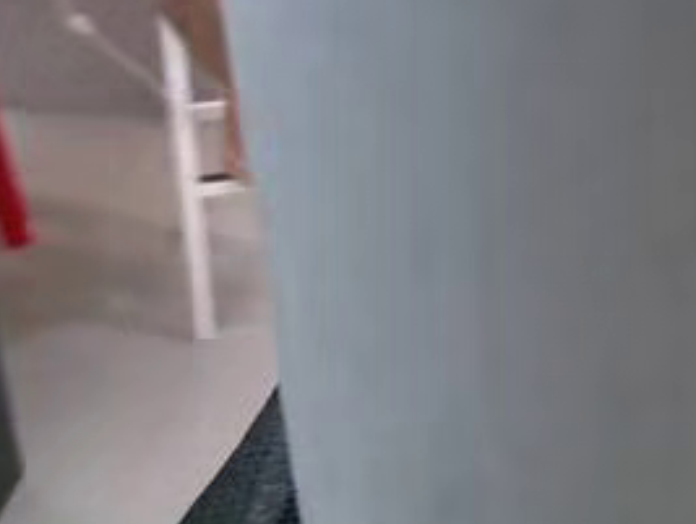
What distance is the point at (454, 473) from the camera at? 5.6cm
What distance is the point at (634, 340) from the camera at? 4.9cm
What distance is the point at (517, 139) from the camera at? 4.7cm
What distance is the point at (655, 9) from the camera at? 4.3cm
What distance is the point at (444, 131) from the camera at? 4.9cm
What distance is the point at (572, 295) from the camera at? 4.9cm
